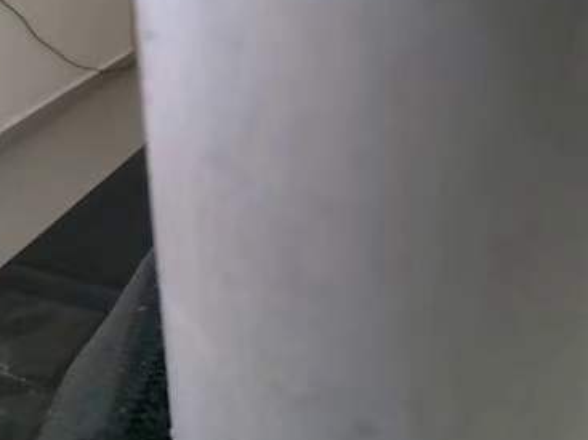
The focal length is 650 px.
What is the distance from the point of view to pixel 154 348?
0.075 m

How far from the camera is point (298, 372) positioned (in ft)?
0.209

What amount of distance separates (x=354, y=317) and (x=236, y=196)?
0.015 m

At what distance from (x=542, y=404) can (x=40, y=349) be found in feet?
0.999

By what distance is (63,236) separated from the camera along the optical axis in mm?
393

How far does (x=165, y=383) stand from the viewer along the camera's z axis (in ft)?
0.241

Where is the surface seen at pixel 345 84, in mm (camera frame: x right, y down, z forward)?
(4, -11, 51)

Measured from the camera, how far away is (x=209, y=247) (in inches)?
2.45

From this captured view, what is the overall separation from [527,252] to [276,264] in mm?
22

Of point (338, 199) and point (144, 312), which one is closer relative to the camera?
point (338, 199)

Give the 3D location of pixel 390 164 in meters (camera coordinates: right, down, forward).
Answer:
(0.008, -0.005, 0.053)

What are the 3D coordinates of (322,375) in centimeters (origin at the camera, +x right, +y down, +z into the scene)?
(0.3, 1.4, 6.3)

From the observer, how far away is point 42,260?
37.4 centimetres

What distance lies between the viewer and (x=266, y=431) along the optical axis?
6.8cm

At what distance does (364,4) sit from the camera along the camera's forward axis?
0.048 m

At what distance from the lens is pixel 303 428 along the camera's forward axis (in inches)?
2.61

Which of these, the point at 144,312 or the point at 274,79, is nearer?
the point at 274,79

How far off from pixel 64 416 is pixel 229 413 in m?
0.018

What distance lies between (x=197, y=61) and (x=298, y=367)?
30 millimetres
